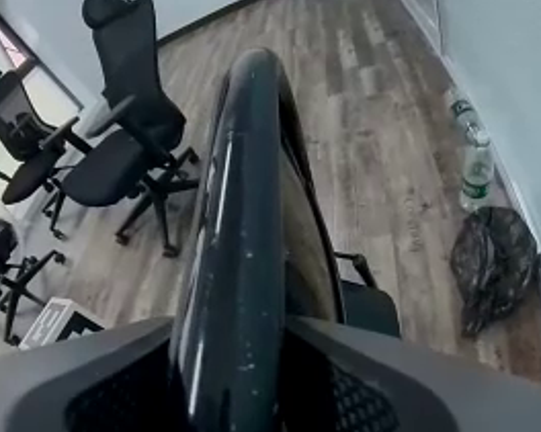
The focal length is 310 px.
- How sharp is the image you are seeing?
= Somewhat soft and lacking fine detail
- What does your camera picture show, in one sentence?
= It shows a glossy black curved bar close to the camera, with black office chairs to the left and bottles and a black plastic bag along the wall to the right.
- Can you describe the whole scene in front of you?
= I'm looking down at a room with a greyish-brown wood-look floor and pale walls, with a glossy black curved bar rising through the middle of my view. Black office chairs on wheels stand on the left, along with a white and black box. On the right, clear plastic bottles and a crumpled black bag lie by the wall.
- Report the depth value at pixel (382, 132). I need it in feet.
= 4.3
- Given pixel (162, 97) and pixel (333, 91), return the one closer to the camera.
= pixel (162, 97)
- How far back from the lens is the backrest at (128, 50)? I need it in feet.
= 3.7
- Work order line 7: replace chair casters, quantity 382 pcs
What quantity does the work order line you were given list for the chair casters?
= 382 pcs
- How much more depth does pixel (333, 185) have than the dark bag at (492, 265)? I need it in feet.
= 1.6
